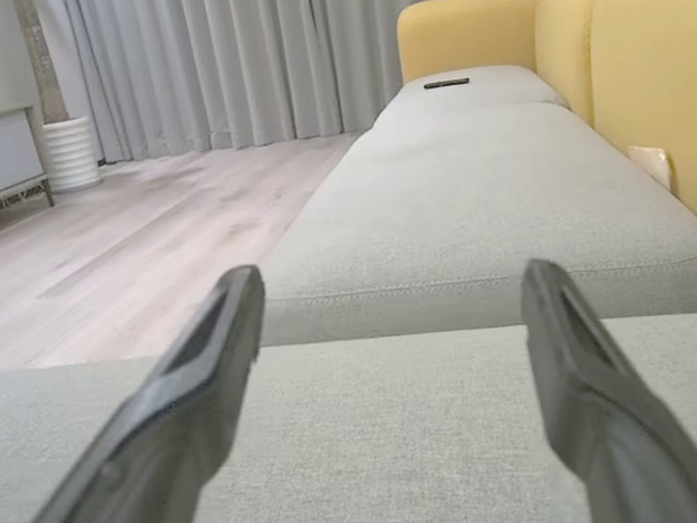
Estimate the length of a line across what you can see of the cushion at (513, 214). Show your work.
True size ≈ 50.6 cm
Edge pixels: (285, 233), (678, 201)
Size in the image = √((678 - 285)² + (233 - 201)²) = 394 px
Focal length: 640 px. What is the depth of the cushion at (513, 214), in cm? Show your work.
Distance = focal length × true size / size in the image = 640 × 50.6 / 394 = 82.2 cm
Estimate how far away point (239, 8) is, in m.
3.758
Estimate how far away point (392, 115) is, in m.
1.846
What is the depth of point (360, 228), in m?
0.804
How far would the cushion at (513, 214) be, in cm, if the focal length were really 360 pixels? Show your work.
Distance = focal length × true size / size in the image = 360 × 50.6 / 394 = 46.2 cm
